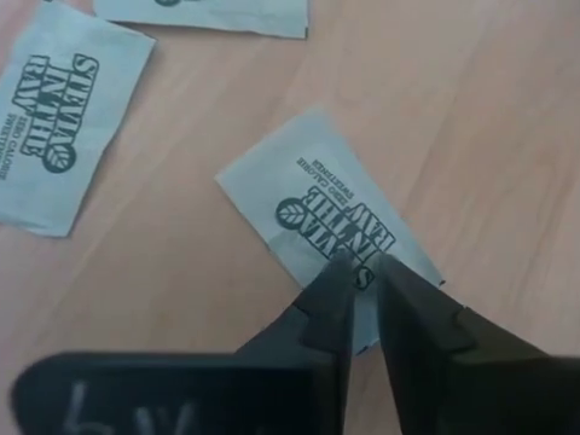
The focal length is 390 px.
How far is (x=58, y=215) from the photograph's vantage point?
109 millimetres

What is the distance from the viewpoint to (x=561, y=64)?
0.118 metres

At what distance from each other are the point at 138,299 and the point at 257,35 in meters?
0.082

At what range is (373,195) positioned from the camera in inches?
4.43

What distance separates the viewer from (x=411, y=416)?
3.03 inches

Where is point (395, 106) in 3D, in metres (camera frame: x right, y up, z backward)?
(0.032, 0.033, -0.116)

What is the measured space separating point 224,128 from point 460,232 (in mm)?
75

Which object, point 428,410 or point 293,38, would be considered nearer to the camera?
point 428,410

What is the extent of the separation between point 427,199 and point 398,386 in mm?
53

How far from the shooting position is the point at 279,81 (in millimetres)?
116

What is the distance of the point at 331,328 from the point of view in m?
0.067

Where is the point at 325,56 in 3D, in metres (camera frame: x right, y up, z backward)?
(0.011, 0.049, -0.117)

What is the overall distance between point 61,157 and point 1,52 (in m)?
0.034

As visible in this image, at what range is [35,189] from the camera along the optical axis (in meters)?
0.110

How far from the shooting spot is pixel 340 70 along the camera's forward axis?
0.383 ft

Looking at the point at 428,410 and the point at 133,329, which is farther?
the point at 133,329

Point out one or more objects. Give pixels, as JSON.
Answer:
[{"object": "sachet", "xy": [358, 256]}]
